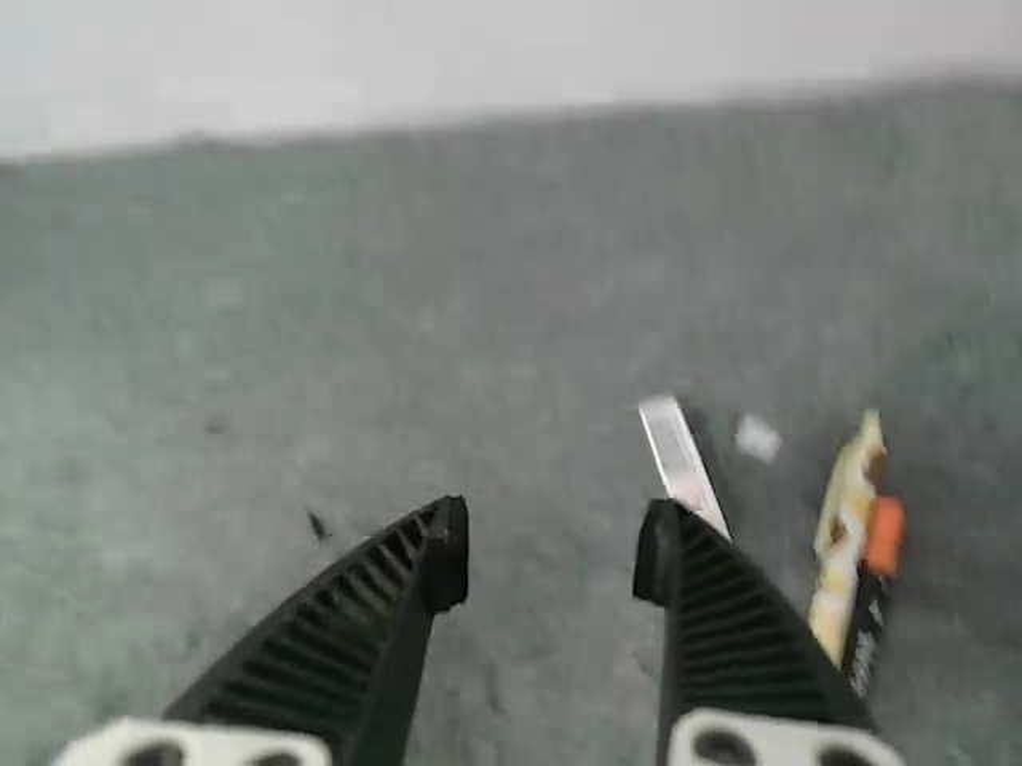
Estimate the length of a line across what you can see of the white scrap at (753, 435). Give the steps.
True size ≈ 1.6 cm
Endpoints: (738, 429), (780, 447)
Apparent size = sqrt((780 - 738)^2 + (447 - 429)^2) = 46 px
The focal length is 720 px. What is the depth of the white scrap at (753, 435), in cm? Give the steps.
Depth = focal length * true size / apparent size = 720 * 1.6 / 46 = 25.0 cm
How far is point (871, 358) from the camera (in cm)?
27.5
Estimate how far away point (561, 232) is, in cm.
33.3
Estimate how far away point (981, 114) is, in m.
0.299
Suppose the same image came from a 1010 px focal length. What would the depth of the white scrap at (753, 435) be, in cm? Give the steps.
Depth = focal length * true size / apparent size = 1010 * 1.6 / 46 = 35.1 cm
